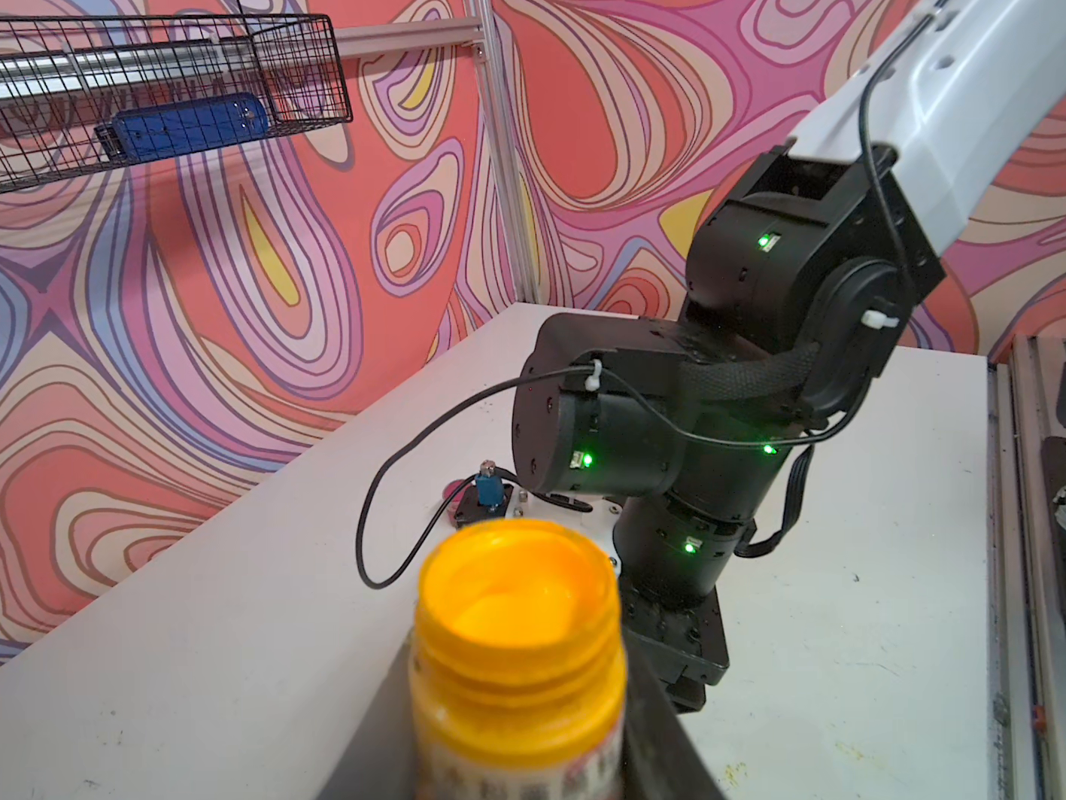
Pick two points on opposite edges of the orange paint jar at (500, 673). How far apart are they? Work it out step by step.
Physical size: about 3.0 cm
Opposite edges: (410, 673), (626, 673)
Size in the image = 626 - 410 = 216 px
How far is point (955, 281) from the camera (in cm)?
61.6
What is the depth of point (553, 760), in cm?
6.4
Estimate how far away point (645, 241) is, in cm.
84.6
